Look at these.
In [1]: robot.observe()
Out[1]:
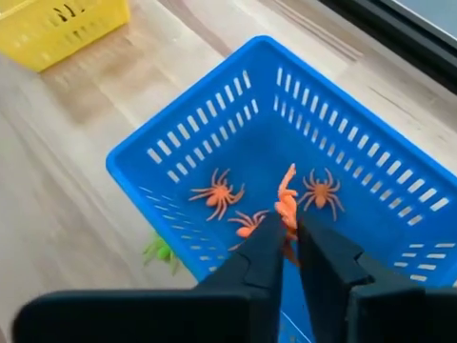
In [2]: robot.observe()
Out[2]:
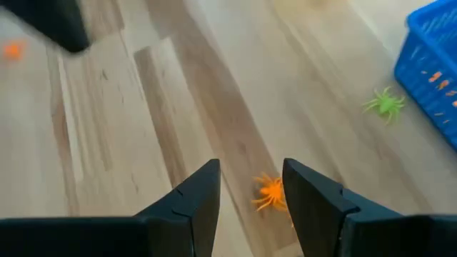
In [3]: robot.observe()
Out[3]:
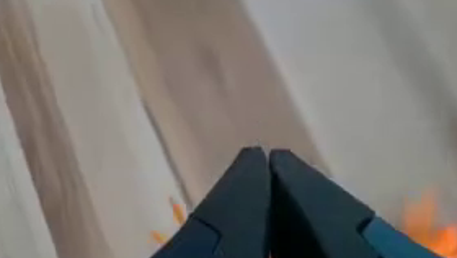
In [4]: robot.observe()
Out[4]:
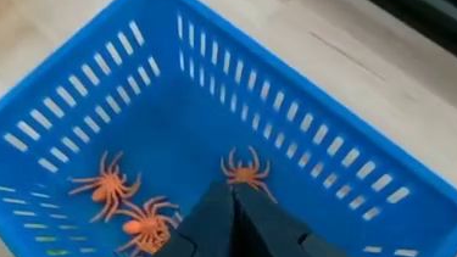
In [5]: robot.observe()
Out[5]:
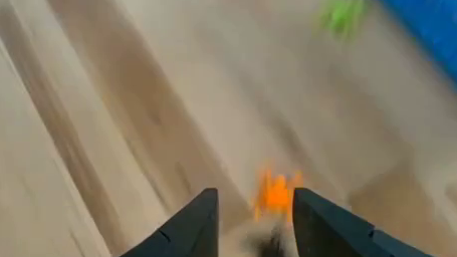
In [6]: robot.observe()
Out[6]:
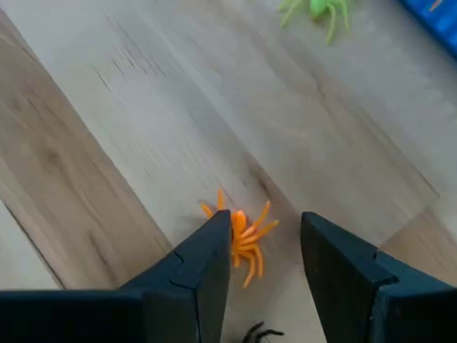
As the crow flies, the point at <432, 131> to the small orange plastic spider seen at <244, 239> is 7.4 centimeters.
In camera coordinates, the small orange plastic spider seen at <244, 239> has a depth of 10.4 centimeters.
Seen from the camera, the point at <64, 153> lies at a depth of 11.3 centimeters.
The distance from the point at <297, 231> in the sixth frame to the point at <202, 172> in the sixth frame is 3.8 centimeters.
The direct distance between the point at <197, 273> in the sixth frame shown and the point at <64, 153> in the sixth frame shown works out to 7.7 centimeters.
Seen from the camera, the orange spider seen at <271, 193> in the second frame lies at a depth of 18.5 centimeters.
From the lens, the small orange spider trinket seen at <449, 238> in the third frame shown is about 15.4 centimeters away.
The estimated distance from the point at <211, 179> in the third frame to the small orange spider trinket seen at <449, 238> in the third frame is 7.1 centimeters.
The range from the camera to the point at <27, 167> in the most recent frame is 11.3 centimeters.
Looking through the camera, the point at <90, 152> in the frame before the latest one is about 21.0 centimeters away.
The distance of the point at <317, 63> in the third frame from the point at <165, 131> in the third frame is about 5.3 centimeters.
